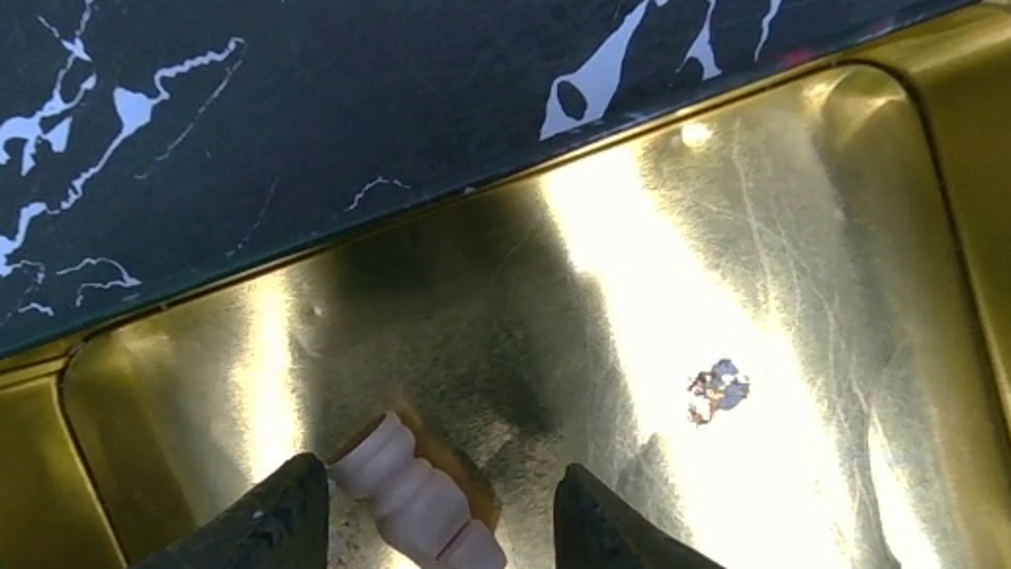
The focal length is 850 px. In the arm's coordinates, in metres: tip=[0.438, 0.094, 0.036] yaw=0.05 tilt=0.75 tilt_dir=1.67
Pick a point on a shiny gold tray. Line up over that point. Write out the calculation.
Shiny gold tray: at (865, 233)
Spot straight below the gripper: (437, 478)
Gap right in the image ~ 0.077 m
Gap up in the image ~ 0.043 m
Image right, in the arm's axes = (cos(yaw), sin(yaw)) = (cos(0.05), sin(0.05)) = (0.999, 0.050)
Image up, in the arm's axes = (-sin(yaw), cos(yaw)) = (-0.050, 0.999)
Move = gap right * image right + gap up * image up = 0.077 * (0.999, 0.050) + 0.043 * (-0.050, 0.999) = (0.075, 0.047) m
Goal = tip + move = (0.438, 0.094) + (0.075, 0.047) = (0.513, 0.141) m
Length of the move = sqrt(0.075**2 + 0.047**2) = 0.089 m
Already lined up (within 0.02 m)? 0.089 >= 0.02, so no
